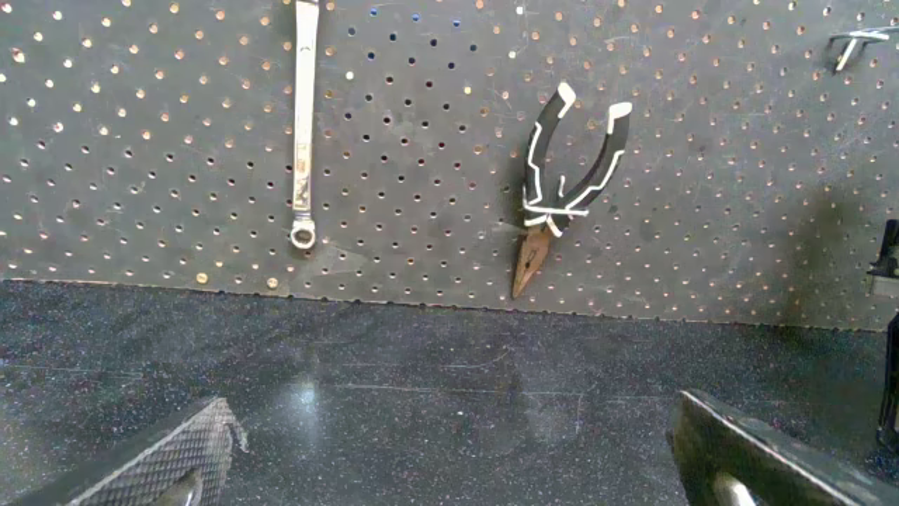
[request] Teleop check — nudging the hand 20 centimetres forward, would it still be short of the pegboard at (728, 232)? (yes/no)
[reply] Yes.
[request] I need to center on the pegboard. Shift left or right?
[reply] Right.
[request] how far ahead of the gripper tips is the pliers at (551, 210) along its axis
(in centimetres) No need to be exact. Spell it out.
[reply] Twenty-two centimetres.
[request] State the lateral offset of the pliers at (551, 210) with respect to the gripper tips. (in centimetres) No need to be exact. Spell it out.
[reply] Six centimetres right.
